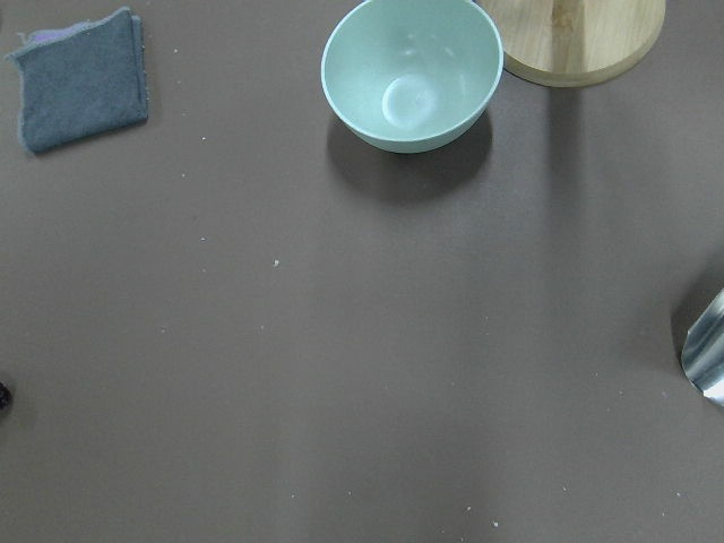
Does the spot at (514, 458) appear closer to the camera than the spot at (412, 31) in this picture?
yes
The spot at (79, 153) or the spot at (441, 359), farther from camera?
the spot at (79, 153)
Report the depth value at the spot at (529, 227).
39.6 centimetres
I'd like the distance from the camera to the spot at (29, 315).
44.6 centimetres
